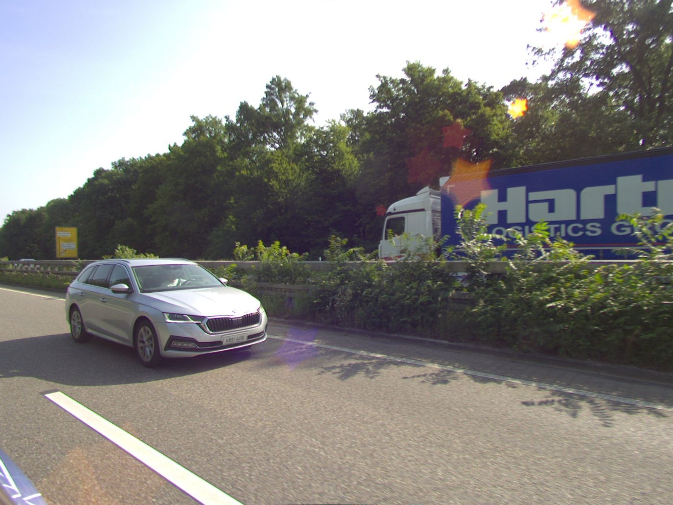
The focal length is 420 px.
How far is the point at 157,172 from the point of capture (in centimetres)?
7942

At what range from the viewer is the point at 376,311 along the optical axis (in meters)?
7.53

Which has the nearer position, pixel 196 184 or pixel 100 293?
pixel 100 293

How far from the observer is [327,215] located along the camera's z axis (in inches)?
1895

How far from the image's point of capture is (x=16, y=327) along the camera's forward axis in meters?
9.25

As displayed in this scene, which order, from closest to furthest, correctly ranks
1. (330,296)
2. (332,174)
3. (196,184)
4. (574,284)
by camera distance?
(574,284) < (330,296) < (332,174) < (196,184)

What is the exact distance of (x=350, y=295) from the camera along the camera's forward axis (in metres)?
8.18

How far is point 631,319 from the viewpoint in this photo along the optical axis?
5257 millimetres

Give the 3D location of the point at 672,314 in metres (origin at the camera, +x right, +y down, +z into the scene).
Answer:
(4.23, 0.75, 5.35)

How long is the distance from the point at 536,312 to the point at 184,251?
2850 inches

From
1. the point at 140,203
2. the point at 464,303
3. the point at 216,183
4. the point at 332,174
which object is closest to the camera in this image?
the point at 464,303

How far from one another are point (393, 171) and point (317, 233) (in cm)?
1256

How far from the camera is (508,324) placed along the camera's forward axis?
19.6ft

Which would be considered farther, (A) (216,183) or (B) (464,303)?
(A) (216,183)

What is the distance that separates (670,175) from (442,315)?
798cm

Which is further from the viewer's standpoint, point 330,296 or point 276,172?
point 276,172

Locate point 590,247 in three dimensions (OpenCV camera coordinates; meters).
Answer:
(7.04, -0.15, 11.75)

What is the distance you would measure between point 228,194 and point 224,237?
368 inches

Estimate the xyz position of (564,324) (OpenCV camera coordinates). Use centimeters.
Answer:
(301, 92, 560)

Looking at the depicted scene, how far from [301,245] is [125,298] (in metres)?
44.1

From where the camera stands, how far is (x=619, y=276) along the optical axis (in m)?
5.68

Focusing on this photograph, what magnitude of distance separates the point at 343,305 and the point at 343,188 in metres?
40.1

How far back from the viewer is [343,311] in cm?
864
